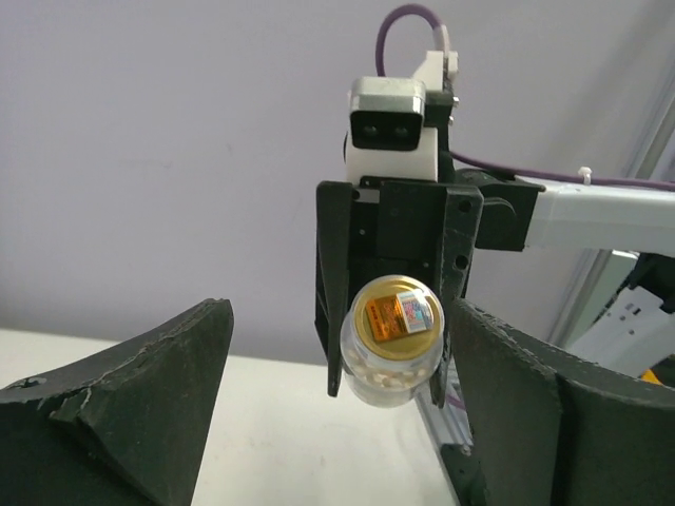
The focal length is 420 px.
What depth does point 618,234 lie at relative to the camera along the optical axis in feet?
1.162

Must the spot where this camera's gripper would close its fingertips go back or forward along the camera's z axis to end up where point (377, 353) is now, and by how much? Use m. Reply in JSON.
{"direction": "forward", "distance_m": 0.022}

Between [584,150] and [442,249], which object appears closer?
[442,249]

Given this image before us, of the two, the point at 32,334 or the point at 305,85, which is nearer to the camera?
the point at 305,85

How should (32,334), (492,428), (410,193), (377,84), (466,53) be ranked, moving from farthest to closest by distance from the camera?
(32,334), (466,53), (410,193), (377,84), (492,428)

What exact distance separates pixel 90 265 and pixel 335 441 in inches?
18.56

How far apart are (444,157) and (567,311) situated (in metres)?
0.607

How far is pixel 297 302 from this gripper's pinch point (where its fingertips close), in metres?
0.585

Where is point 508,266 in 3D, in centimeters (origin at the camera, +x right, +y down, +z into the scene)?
(30.9, 1.6, 74.4)

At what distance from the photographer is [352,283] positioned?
0.914 ft

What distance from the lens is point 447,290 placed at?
23.4 centimetres

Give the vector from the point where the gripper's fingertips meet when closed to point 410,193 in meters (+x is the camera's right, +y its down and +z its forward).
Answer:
(0.045, -0.057, 0.105)

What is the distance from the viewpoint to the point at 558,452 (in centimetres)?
7.3

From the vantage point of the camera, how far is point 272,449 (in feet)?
1.752

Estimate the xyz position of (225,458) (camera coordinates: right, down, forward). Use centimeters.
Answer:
(-13.9, 24.8, 50.6)

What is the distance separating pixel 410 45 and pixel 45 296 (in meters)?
0.690

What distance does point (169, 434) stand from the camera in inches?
3.84

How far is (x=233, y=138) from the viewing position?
608 mm

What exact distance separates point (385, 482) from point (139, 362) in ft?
1.705

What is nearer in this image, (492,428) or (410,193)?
(492,428)

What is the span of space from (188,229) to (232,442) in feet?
1.068

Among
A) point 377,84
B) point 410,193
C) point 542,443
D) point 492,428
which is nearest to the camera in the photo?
point 542,443

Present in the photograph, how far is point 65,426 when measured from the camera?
6.1 cm

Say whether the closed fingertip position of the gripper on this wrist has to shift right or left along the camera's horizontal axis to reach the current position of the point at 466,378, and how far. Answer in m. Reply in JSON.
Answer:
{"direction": "right", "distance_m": 0.039}

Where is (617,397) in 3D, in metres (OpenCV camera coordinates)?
(0.043, 0.022, 0.063)

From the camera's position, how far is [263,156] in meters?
0.623

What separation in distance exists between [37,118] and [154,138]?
0.155 m
